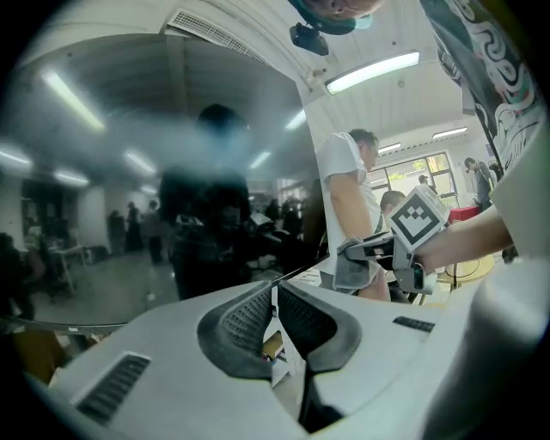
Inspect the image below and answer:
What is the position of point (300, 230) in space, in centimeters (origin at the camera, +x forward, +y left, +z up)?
(29.7, -6.0, -3.6)

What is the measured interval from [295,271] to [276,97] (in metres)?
0.457

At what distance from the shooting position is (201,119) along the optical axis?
178 millimetres

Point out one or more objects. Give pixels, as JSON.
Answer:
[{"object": "TV screen", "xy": [130, 190]}]

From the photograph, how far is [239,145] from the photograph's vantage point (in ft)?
0.723

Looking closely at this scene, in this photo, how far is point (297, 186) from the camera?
12.06 inches

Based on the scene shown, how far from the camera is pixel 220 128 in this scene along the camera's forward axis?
0.199m

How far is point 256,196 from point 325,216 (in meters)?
0.229

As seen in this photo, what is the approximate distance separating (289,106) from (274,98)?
0.054 m

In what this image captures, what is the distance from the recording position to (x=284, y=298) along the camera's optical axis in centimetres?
9.2

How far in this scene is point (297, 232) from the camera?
0.956ft

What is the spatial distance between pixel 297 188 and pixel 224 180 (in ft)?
0.565

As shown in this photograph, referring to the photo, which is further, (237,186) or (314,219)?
(314,219)

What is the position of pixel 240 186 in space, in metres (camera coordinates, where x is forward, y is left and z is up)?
(0.218, 0.059, 0.049)

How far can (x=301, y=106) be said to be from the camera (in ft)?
1.159

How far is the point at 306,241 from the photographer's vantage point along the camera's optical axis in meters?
0.307
